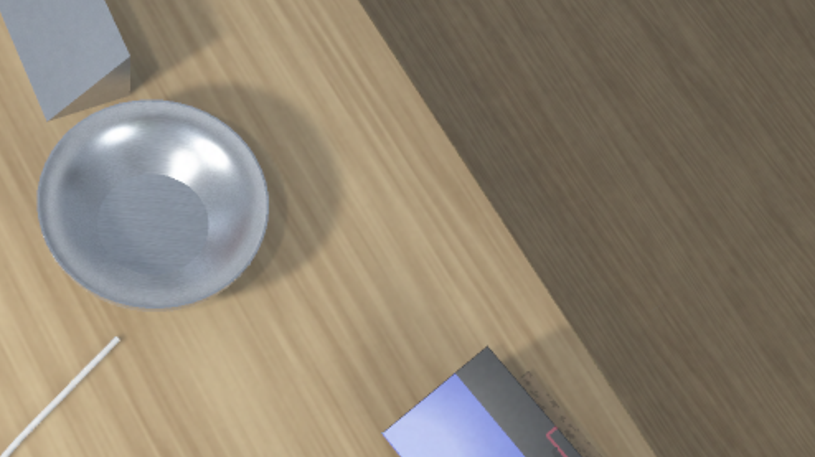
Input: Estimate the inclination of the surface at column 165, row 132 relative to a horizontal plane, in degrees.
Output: 42
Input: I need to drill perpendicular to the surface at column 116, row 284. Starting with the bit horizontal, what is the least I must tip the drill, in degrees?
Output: 59
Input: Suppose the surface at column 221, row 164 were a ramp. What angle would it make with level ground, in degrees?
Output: 39
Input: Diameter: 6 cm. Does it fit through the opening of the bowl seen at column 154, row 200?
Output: yes
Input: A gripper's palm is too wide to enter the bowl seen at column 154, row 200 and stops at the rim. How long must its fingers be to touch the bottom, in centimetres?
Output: 3
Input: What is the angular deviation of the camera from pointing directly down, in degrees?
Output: 28
